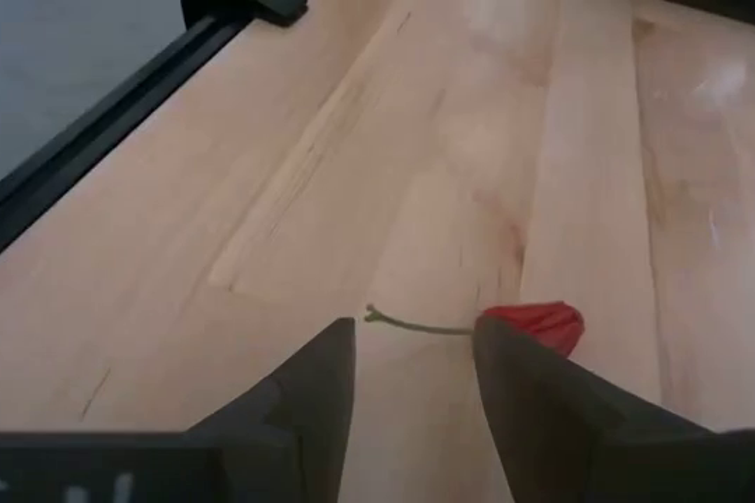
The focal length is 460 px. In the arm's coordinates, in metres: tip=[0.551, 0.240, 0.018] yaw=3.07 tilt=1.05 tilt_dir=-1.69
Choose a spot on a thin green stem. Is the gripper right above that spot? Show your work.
Thin green stem: at (374, 316)
Going straight down, the gripper lands at: (407, 369)
Error right in the image: about -0.009 m
Error up in the image: about 0.015 m
Image right, in the arm's axes = (cos(yaw), sin(yaw)) = (cos(3.07), sin(3.07)) = (-0.997, 0.072)
Image up, in the arm's axes = (-sin(yaw), cos(yaw)) = (-0.072, -0.997)
Move = error right * image right + error up * image up = -0.009 * (-0.997, 0.072) + 0.015 * (-0.072, -0.997) = (0.008, -0.016) m
Target = tip + move = (0.551, 0.240) + (0.008, -0.016) = (0.559, 0.224) m
Length of the move = sqrt(0.008^2 + (-0.016)^2) = 0.018 m
Lined up (within 0.02 m)? 0.018 < 0.02, so yes
